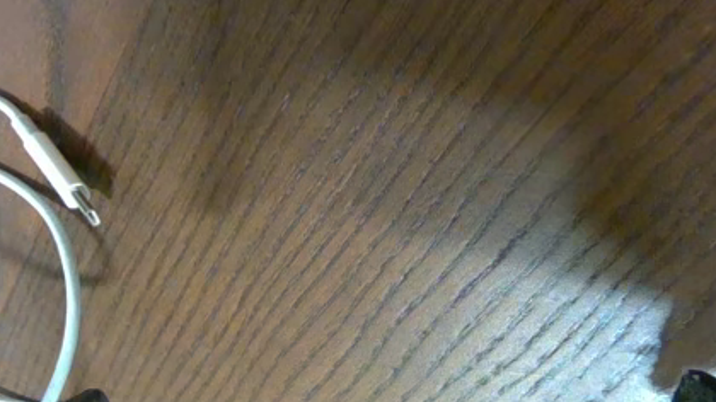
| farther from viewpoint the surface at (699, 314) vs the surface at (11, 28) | The surface at (11, 28). |
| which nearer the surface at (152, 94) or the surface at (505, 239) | The surface at (505, 239). |
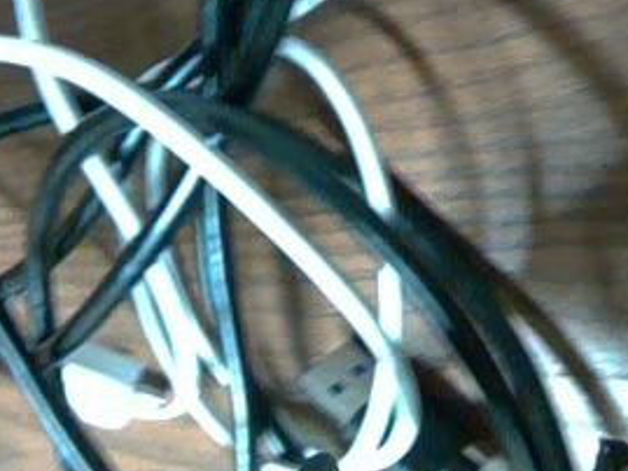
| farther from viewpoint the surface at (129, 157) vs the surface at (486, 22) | The surface at (129, 157). |
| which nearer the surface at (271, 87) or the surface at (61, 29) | The surface at (271, 87). |
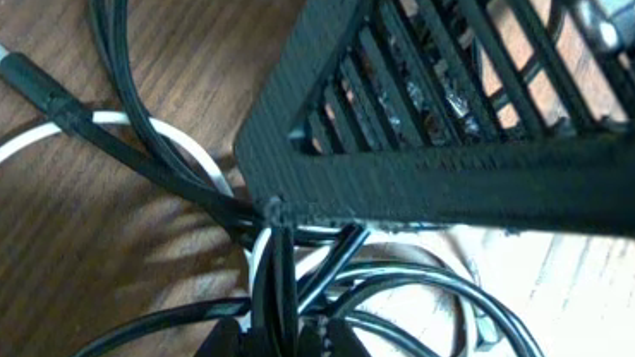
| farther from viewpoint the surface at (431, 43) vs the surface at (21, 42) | The surface at (21, 42). |
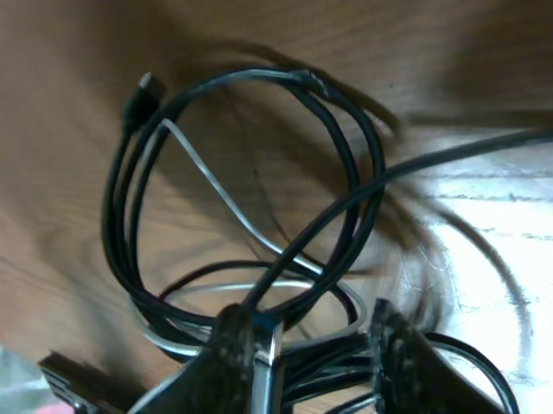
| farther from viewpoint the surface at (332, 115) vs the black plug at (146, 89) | The black plug at (146, 89). |
